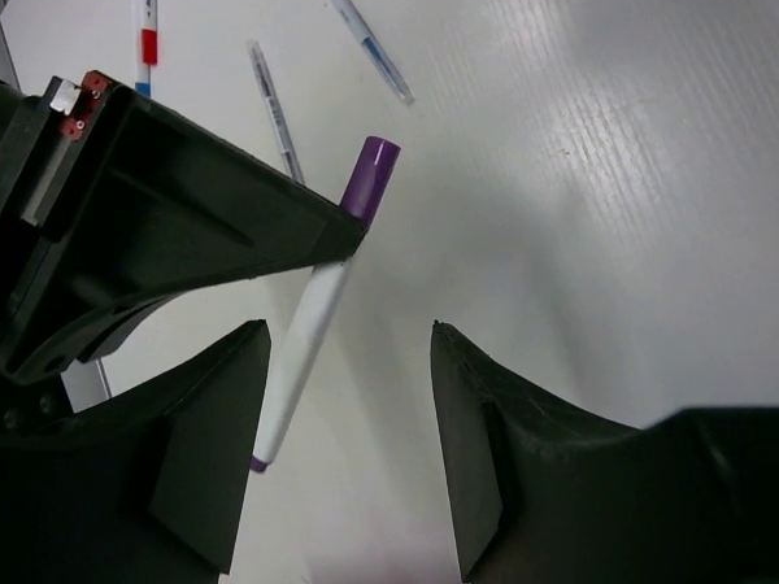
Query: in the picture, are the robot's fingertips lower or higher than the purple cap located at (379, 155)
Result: The robot's fingertips are lower in the picture.
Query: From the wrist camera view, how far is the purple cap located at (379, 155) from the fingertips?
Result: I'd put it at 6.0 cm.
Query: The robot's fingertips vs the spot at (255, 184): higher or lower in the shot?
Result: The robot's fingertips are lower in the shot.
